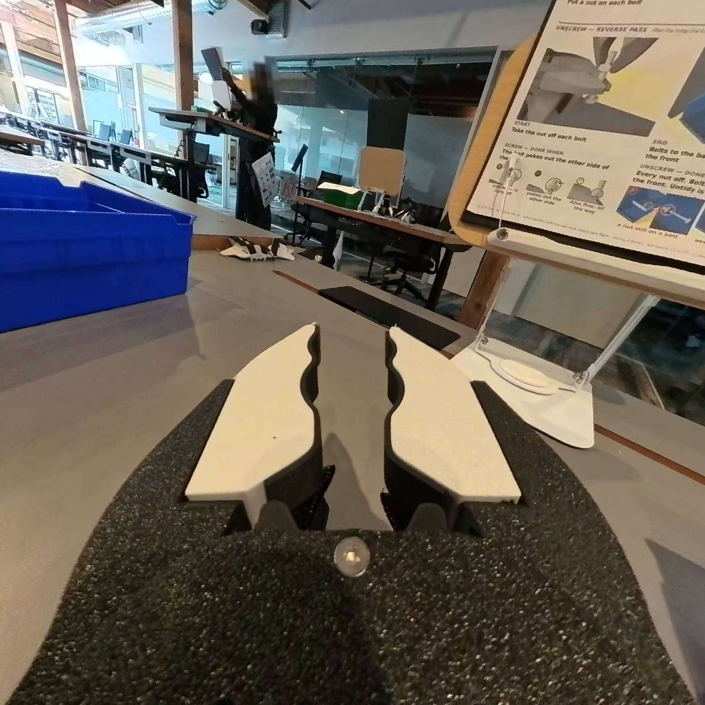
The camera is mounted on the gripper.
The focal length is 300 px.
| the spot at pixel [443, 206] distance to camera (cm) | 368.5 |
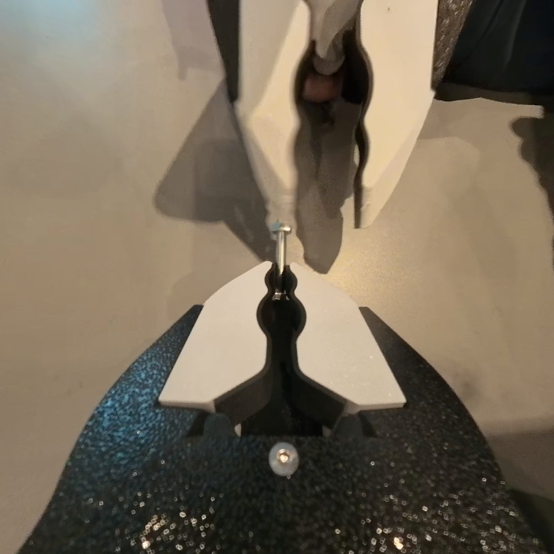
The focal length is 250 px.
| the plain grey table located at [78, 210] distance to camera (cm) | 15.2 |
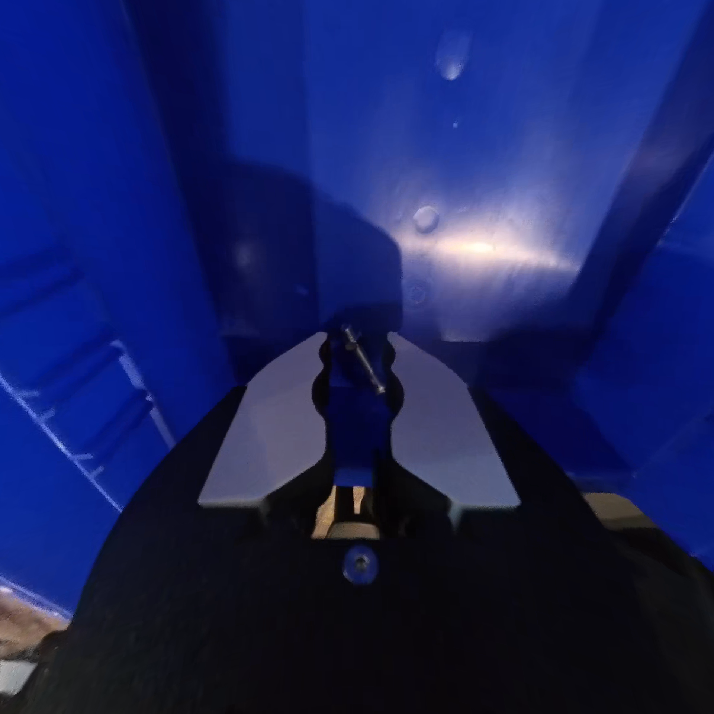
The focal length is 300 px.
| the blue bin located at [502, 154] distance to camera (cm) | 10.5 |
